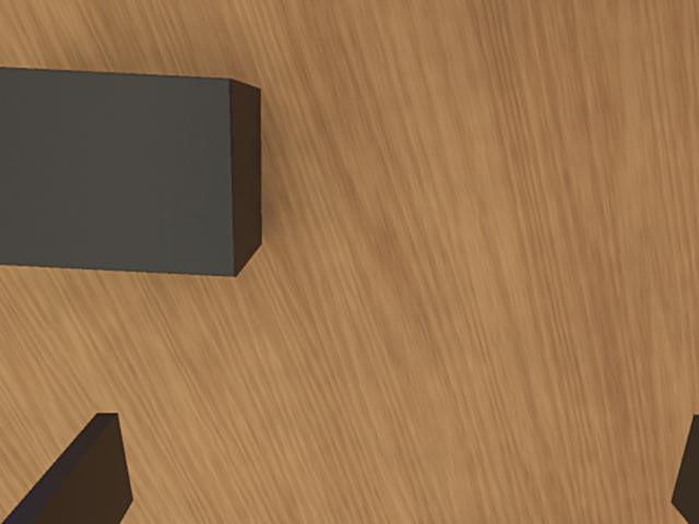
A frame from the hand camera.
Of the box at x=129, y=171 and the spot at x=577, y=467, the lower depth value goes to the box at x=129, y=171.
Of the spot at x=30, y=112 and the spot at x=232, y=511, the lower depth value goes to the spot at x=30, y=112.
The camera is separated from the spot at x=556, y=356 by 25 centimetres.
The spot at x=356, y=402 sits 26 centimetres from the camera.
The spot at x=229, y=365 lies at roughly 25 centimetres from the camera.
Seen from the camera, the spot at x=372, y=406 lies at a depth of 26 centimetres.
